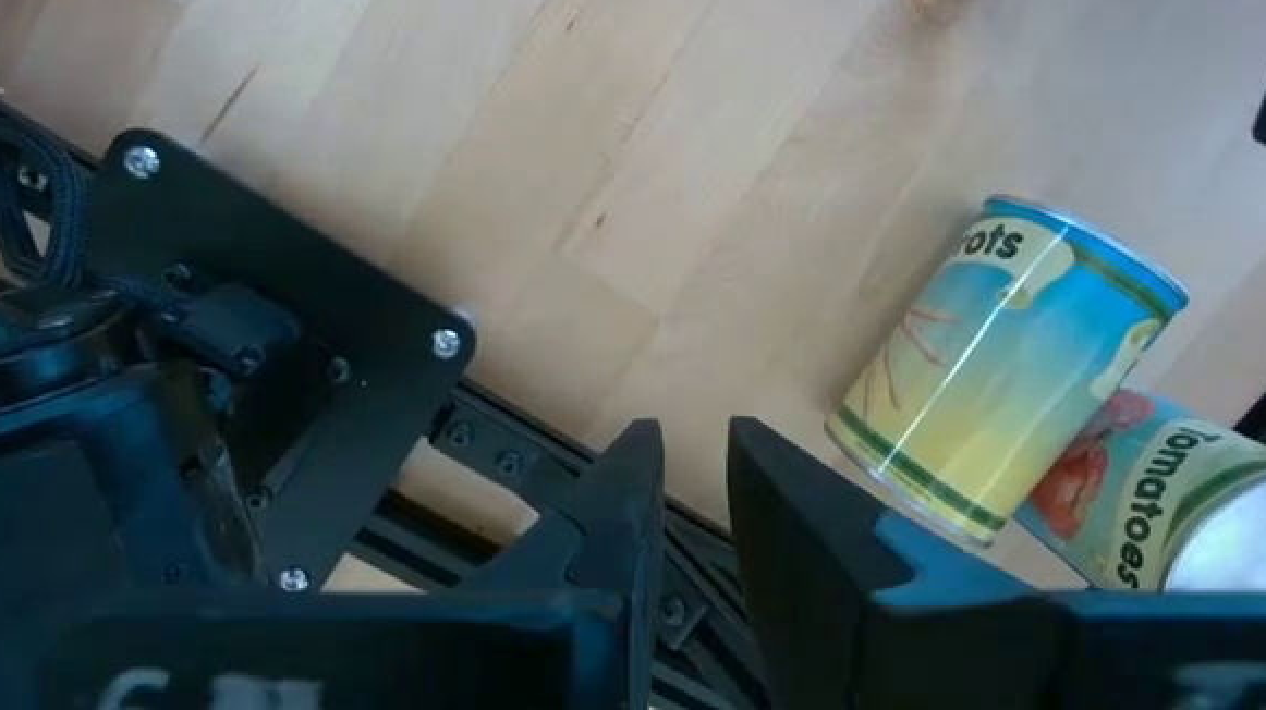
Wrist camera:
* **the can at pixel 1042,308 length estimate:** 96 mm
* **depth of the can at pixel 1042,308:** 208 mm
